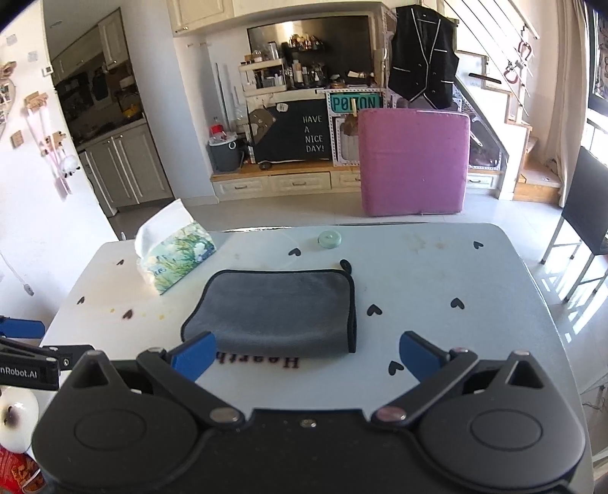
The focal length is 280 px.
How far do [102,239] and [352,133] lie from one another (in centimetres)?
170.6

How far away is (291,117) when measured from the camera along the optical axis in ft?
6.124

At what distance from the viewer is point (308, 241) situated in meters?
0.640

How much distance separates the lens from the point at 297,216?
2.019 meters

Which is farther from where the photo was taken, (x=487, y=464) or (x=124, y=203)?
(x=124, y=203)

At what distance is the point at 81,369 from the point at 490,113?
2307mm

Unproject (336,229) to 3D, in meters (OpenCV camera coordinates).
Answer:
(0.063, -0.080, 0.660)

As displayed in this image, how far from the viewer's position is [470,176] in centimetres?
194.2

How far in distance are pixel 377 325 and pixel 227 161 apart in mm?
2086

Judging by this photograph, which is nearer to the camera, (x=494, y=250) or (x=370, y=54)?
(x=494, y=250)

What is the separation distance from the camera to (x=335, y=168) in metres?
2.051

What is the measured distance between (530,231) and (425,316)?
1.944 meters

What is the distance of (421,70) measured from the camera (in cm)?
138.0

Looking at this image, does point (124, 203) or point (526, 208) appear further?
point (124, 203)

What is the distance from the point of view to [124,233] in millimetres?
2228

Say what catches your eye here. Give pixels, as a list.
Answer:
- dark chair [585,205]

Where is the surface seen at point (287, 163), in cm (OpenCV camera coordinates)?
(-17.4, -79.7, 214.6)

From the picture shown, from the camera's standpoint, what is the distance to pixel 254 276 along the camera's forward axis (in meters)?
0.567
